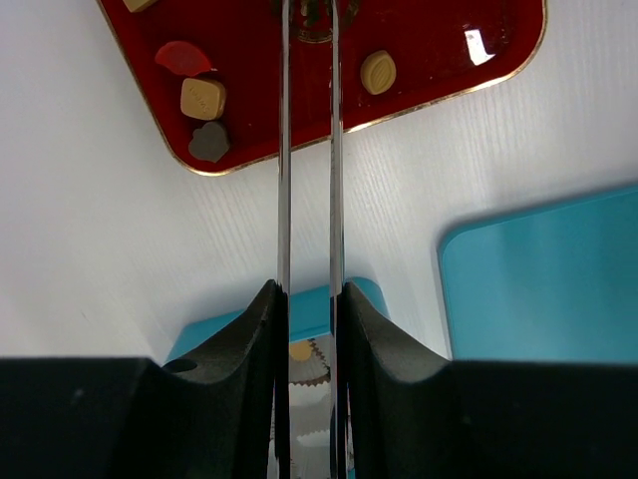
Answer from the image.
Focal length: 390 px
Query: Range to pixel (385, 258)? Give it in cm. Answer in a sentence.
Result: In this image, the depth of pixel (385, 258) is roughly 30.5 centimetres.
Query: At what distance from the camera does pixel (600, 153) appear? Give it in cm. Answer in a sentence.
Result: The camera is separated from pixel (600, 153) by 26.8 centimetres.
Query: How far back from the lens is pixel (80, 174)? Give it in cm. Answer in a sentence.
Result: The z-distance from the camera to pixel (80, 174) is 28.3 centimetres.
